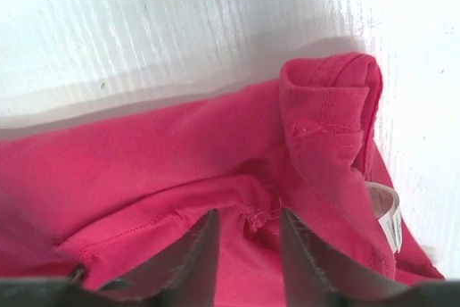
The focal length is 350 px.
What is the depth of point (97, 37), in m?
0.17
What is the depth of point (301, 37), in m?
0.16
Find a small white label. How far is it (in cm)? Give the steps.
Location: (384, 196)
Endpoints: (380, 184), (399, 250)
Apparent size = √((399 − 380)² + (250 − 184)²) = 69 px
Physical size ≈ 3.0 cm
Depth = focal length × physical size / apparent size = 350 × 3.0 / 69 = 15.2 cm
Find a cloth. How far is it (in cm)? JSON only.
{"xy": [99, 194], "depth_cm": 18.5}
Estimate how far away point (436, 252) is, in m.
0.21
